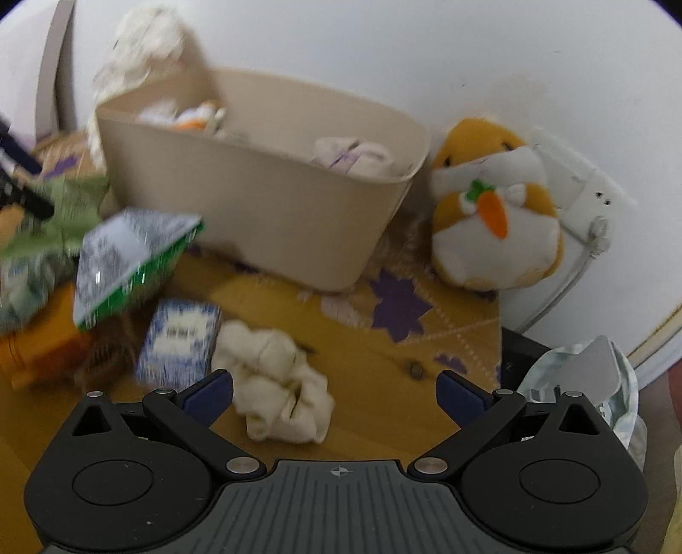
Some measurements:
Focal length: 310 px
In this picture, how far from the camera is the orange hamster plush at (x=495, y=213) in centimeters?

23.7

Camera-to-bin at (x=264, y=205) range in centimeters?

19.5

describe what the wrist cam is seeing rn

A tabletop with a patterned cover, a beige bin and a pile of packets and small items on the left. A plush toy leans against the white wall on the right near a power outlet. The gripper's two dark fingers are at the bottom, with a bunched cream cloth just beyond them.

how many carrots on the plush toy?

There is one carrot on it.

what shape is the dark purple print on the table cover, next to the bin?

Star-like, with several points

